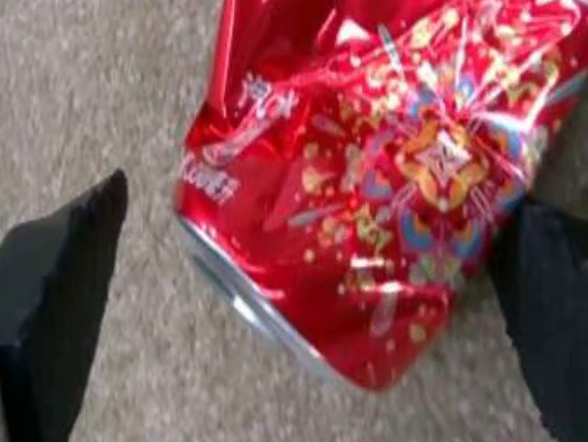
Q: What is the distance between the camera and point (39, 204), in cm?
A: Around 21.0 centimetres
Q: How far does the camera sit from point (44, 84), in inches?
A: Around 8.3 inches
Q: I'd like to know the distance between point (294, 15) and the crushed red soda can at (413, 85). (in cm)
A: Around 2.6 centimetres
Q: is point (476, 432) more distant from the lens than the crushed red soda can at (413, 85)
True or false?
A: True
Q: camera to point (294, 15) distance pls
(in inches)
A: Around 4.5 inches
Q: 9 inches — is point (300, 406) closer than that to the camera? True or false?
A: True
